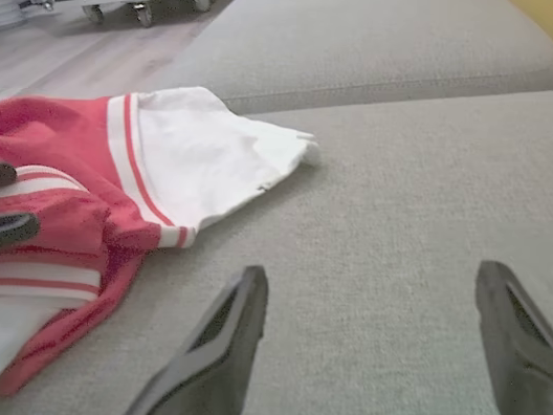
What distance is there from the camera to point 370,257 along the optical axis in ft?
0.815

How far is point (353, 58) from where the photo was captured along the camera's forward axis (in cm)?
64.6

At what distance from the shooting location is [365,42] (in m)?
0.670

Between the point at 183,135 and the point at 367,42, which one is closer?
the point at 183,135

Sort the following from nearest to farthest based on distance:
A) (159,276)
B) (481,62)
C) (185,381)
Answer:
(185,381) < (159,276) < (481,62)

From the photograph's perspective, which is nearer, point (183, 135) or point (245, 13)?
point (183, 135)

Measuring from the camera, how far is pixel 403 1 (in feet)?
2.667

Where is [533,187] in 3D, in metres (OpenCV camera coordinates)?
(0.147, -0.012, 0.278)

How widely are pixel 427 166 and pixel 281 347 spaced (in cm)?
16.3

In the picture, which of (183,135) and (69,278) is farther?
(183,135)

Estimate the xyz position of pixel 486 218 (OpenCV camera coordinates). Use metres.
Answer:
(0.111, 0.005, 0.260)

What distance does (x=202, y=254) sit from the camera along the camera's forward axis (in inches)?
10.78

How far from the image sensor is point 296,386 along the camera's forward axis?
0.647 feet

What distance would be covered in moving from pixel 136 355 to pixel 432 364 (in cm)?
12.2

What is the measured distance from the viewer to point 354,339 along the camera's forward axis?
0.209m

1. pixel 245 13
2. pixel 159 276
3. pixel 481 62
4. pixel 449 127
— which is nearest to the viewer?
pixel 159 276

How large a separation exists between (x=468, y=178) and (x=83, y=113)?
0.748ft

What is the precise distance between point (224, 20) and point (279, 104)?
367 mm

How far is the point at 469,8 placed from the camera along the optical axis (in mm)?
762

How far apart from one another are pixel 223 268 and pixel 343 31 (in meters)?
0.529

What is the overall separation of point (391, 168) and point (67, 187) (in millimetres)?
180

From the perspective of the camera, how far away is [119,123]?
338 mm

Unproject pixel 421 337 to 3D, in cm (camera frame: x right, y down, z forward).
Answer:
(5.9, 5.4, 20.3)
